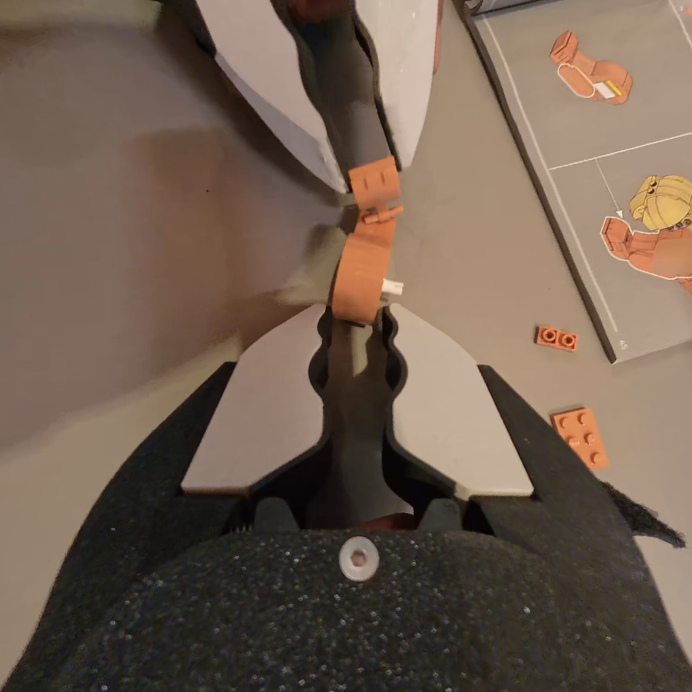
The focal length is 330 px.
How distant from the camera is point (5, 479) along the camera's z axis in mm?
142

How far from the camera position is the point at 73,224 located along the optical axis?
0.512ft

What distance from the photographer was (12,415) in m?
0.145

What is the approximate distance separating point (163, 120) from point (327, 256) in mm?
109

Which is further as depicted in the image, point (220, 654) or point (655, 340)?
point (655, 340)

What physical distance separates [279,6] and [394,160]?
5.4 centimetres

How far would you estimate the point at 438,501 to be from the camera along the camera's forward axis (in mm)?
61

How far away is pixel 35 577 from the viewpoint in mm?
136

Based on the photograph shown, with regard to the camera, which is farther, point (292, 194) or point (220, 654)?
point (292, 194)

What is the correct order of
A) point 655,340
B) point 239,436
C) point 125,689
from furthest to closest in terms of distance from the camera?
point 655,340 → point 239,436 → point 125,689

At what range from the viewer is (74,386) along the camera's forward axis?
146mm

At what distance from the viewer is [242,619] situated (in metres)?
0.046

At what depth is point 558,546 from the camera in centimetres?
5.6

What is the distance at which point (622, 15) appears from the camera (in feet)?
0.526

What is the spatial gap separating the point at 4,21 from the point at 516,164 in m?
0.274

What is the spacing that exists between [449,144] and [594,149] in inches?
2.80

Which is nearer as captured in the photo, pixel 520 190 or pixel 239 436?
pixel 239 436

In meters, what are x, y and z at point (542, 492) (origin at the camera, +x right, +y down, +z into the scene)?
(0.038, 0.028, 0.063)

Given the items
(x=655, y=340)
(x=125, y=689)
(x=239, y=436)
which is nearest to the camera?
(x=125, y=689)

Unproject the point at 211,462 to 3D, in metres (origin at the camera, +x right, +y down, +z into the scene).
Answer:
(-0.027, 0.023, 0.069)

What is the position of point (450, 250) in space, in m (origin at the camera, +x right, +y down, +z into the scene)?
(0.050, -0.046, 0.151)

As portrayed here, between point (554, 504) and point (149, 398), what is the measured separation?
0.149 m

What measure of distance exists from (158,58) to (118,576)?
0.225 meters
